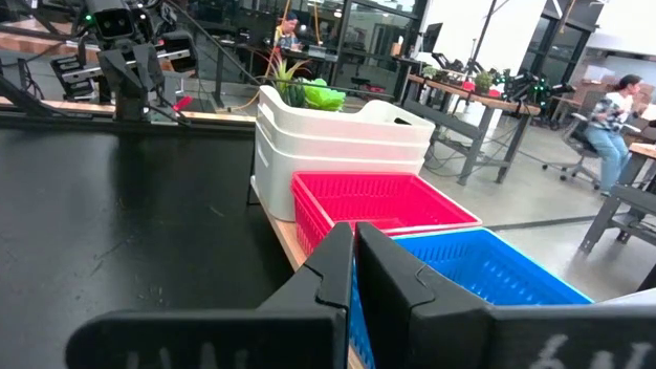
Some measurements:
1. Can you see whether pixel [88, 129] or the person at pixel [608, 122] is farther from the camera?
person at pixel [608, 122]
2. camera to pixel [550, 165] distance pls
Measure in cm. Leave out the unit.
440
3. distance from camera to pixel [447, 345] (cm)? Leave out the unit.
4
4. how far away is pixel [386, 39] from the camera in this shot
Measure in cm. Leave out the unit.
417
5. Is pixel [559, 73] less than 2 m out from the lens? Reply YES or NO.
NO
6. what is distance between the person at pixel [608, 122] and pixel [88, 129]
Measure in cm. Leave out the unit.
438
